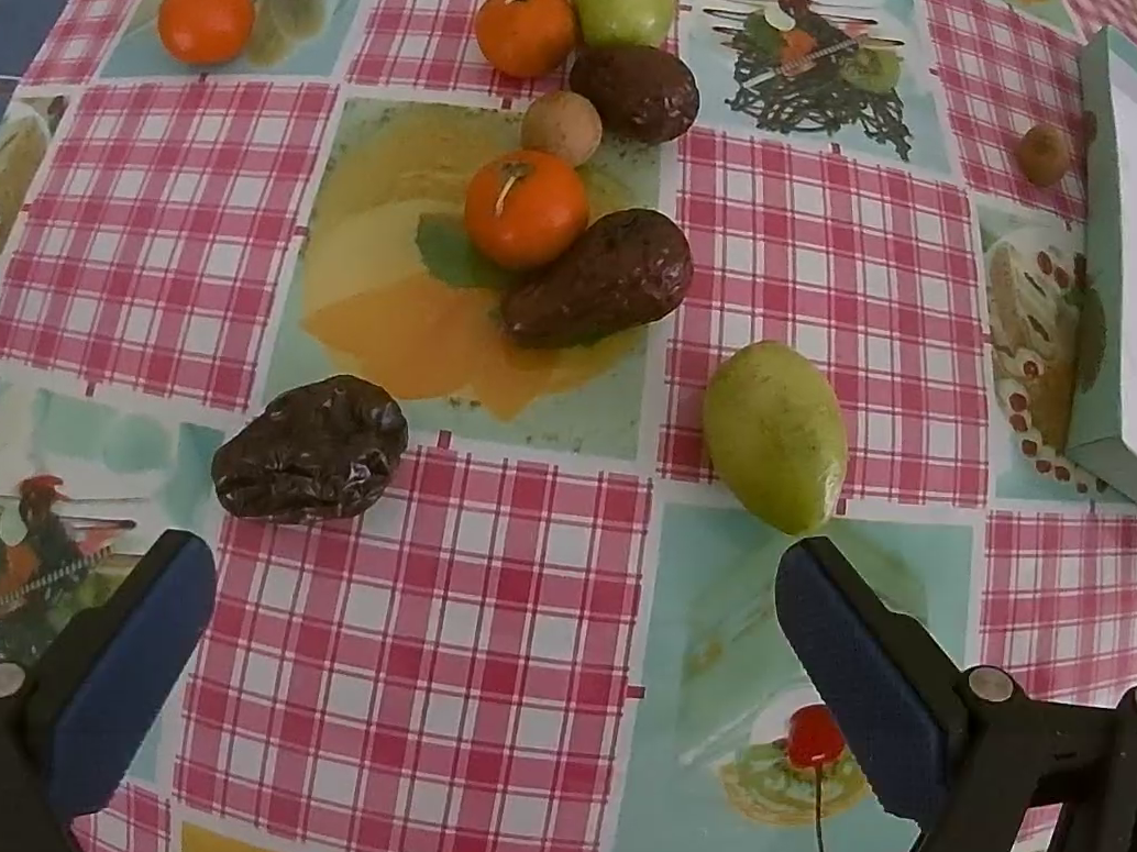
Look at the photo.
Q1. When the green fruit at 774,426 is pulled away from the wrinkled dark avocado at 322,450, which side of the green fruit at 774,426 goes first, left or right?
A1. right

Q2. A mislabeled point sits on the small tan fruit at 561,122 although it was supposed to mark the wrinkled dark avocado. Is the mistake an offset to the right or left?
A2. right

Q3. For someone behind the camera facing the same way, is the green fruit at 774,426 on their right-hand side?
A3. yes

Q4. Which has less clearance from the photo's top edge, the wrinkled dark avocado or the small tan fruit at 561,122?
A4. the small tan fruit

